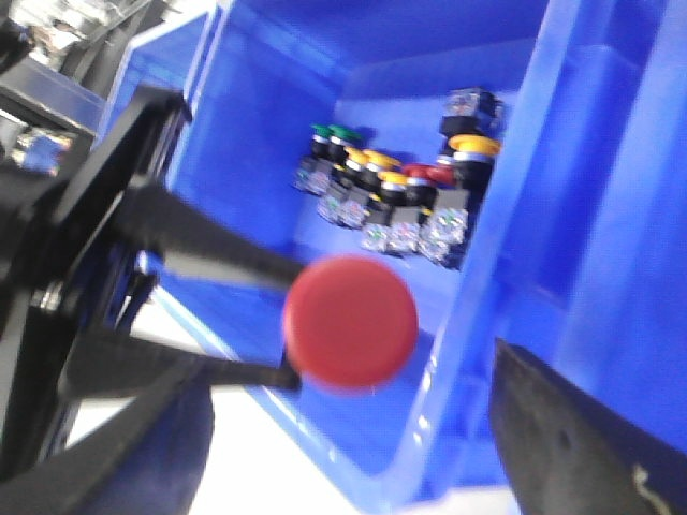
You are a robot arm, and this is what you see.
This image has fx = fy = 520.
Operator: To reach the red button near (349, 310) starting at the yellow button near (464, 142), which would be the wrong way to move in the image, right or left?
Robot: right
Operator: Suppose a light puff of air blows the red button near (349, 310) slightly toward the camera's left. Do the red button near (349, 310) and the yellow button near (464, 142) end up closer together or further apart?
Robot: further apart
